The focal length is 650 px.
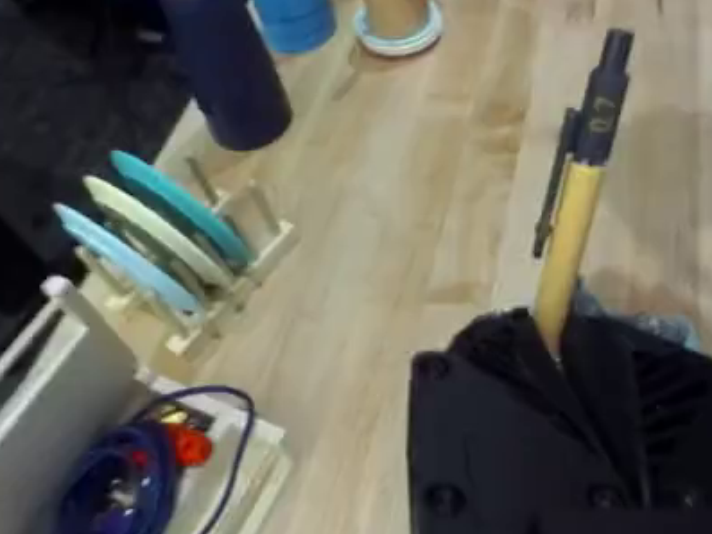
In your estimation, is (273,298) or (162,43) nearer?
(273,298)

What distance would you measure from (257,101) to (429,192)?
0.541 ft

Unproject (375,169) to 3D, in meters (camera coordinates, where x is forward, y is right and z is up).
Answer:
(0.541, 0.017, 0.081)

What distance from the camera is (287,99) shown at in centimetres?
59.0

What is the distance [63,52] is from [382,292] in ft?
7.389

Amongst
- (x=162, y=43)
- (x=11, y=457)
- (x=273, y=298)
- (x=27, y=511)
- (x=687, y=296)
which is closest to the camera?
(x=11, y=457)

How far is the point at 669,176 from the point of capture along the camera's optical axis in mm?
482

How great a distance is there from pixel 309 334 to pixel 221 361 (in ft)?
0.209

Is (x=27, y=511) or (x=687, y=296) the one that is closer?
(x=27, y=511)

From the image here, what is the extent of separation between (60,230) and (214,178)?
4.663 feet

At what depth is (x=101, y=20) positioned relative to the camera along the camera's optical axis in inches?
88.46

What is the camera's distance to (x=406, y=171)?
0.534m

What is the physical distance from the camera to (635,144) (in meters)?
0.506

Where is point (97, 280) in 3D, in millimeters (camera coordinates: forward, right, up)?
(518, -198, -11)

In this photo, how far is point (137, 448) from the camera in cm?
37.0

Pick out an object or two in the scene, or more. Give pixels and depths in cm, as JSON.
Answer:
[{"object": "dark cylinder", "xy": [230, 67], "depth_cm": 52.4}]

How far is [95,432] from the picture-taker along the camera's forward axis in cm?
38.4

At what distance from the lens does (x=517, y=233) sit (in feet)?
1.565
